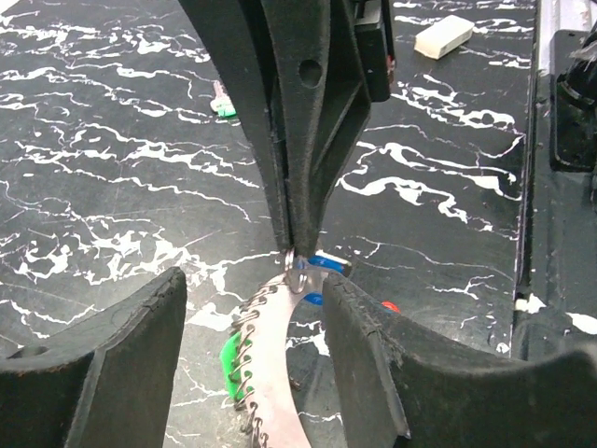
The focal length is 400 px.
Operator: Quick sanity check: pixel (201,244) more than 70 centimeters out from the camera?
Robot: no
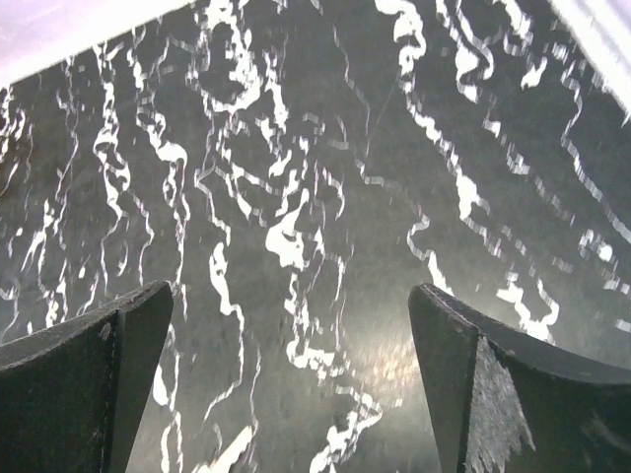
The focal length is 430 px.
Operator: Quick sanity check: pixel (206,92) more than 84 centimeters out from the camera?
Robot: no
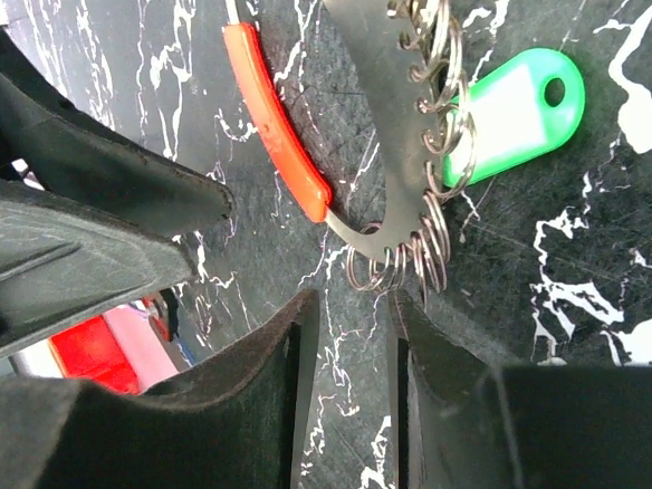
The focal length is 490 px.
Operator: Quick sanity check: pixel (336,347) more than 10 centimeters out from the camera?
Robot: yes
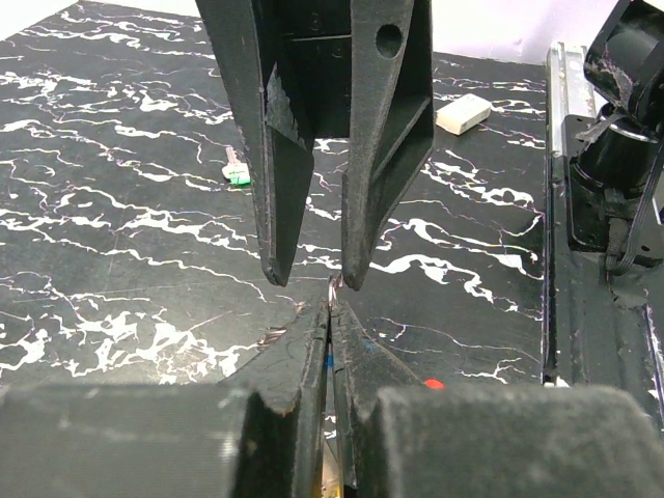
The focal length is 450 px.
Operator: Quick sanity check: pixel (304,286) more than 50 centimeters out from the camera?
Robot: no
